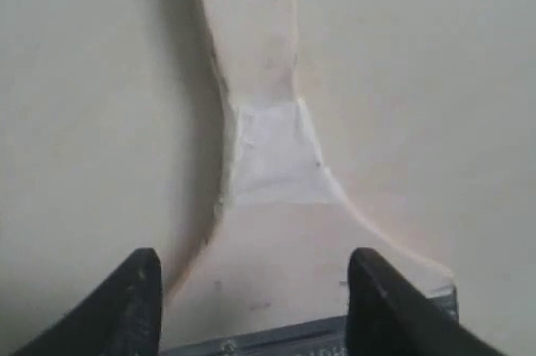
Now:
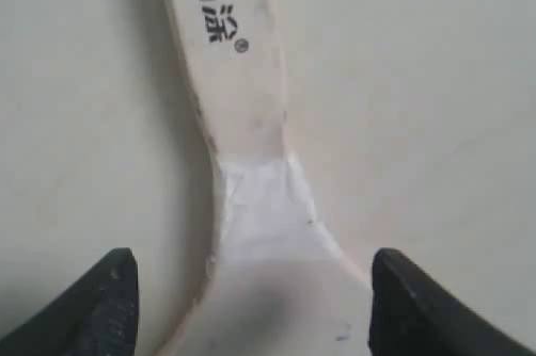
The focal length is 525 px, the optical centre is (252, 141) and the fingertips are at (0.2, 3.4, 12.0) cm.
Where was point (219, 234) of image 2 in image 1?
[229, 175]
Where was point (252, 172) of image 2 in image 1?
[262, 113]
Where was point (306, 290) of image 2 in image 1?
[311, 233]
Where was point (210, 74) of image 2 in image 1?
[225, 15]
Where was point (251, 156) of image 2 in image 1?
[261, 97]
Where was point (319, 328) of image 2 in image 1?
[323, 272]
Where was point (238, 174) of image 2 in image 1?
[249, 115]
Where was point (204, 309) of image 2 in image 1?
[211, 250]
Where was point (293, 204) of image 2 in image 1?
[301, 146]
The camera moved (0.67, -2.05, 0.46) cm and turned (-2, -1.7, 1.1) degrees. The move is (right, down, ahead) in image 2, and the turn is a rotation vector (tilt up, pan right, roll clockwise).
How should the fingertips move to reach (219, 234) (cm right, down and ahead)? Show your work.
In image 1: (229, 175)
Lens distortion: small
Corrected for the turn = (229, 175) rotated by (2, 1.7, -1.1) degrees = (245, 157)
Shift in y = 157 - 234 = -77 px
Pixels from centre = 157 - 141 = 16 px
Depth = (focal length * move down - pixels from centre * move ahead) / shift = (525 * (-2.05) - 16 * 0.46) / (-77) = (-1076.25 - 7.36) / (-77) = -1083.61 / (-77) = 14.1 cm
Right of the camera = (x - centre x) * depth / focal length = (219 - 252) * 14.1 / 525 = -0.9 cm
Down from the camera = (y - centre y) * depth / focal length = (234 - 141) * 14.1 / 525 = 2.5 cm
Offset = (right, down, depth) - fingertips = (-0.9, 2.5, 14.1) - (0.2, 3.4, 12.0) = (-1.1, -0.9, 2.1) cm
Would closing now pinch that exact spot? no
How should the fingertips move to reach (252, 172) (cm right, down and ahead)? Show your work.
In image 1: (262, 113)
Lens distortion: small
Corrected for the turn = (262, 113) rotated by (2, 1.7, -1.1) degrees = (277, 94)
Shift in y = 94 - 172 = -78 px
Pixels from centre = 94 - 141 = -47 px
Depth = (focal length * move down - pixels from centre * move ahead) / shift = (525 * (-2.05) - (-47) * 0.46) / (-78) = (-1076.25 - (-21.62)) / (-78) = -1054.63 / (-78) = 13.5 cm
Right of the camera = (x - centre x) * depth / focal length = (252 - 252) * 13.5 / 525 = 0.0 cm
Down from the camera = (y - centre y) * depth / focal length = (172 - 141) * 13.5 / 525 = 0.8 cm
Offset = (right, down, depth) - fingertips = (0.0, 0.8, 13.5) - (0.2, 3.4, 12.0) = (-0.2, -2.6, 1.5) cm
Would closing now pinch that exact spot? no
